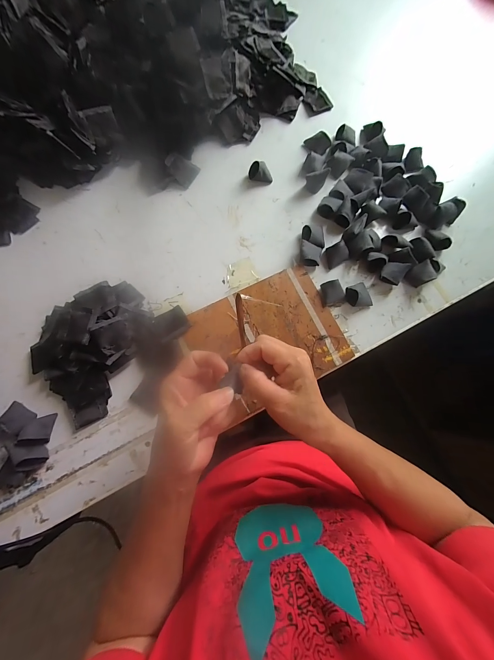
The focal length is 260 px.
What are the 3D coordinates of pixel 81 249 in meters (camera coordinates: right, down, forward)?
(-0.282, -0.137, 0.441)

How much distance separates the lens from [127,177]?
0.47m

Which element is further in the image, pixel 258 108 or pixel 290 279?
pixel 258 108

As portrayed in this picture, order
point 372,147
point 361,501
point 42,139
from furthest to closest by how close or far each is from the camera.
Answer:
point 372,147
point 42,139
point 361,501

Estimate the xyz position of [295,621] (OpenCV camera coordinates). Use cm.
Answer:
(3.4, 20.7, 18.3)

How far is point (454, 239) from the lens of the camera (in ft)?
1.49

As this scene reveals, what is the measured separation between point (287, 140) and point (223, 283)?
1.051 ft

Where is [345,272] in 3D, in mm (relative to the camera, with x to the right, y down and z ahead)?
(169, -100, 446)

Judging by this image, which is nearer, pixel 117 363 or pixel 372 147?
pixel 117 363

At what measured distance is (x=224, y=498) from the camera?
1.061 feet

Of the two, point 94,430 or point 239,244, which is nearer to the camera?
point 94,430

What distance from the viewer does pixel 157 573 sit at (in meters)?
0.24

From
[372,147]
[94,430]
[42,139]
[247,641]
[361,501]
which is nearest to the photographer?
[247,641]

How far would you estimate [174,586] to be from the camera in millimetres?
257

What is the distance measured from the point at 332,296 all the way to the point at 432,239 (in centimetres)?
21.1

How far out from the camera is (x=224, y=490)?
33.3 cm

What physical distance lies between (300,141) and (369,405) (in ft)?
3.64

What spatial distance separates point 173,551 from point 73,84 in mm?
646

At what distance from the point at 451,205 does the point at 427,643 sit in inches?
21.46

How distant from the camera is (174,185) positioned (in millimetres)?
468

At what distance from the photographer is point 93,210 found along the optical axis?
0.46 meters

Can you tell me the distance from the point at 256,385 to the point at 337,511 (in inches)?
6.69

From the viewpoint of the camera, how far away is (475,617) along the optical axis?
0.17 meters
